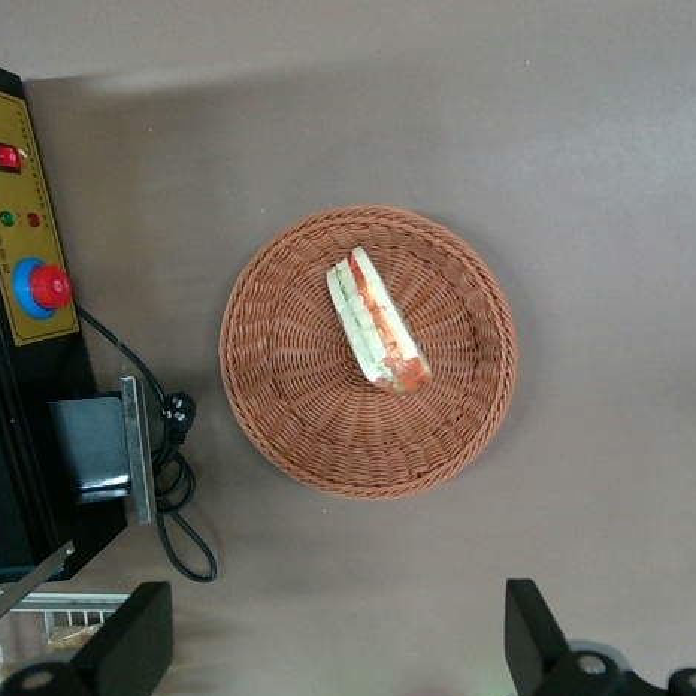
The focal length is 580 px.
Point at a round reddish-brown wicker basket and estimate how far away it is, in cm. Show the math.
Position in the image: (299, 433)
Edges: (218, 352), (516, 352)
Apparent size = 516 - 218 = 298 px
Physical size ≈ 29.4 cm
Distance from the camera = focal length × physical size / apparent size = 580 × 29.4 / 298 = 57.2 cm
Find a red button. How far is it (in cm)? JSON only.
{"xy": [51, 287], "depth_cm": 54.8}
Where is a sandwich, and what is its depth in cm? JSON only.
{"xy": [375, 320], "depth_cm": 52.8}
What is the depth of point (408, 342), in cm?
51.3
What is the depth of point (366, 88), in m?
0.571
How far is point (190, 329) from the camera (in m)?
0.623
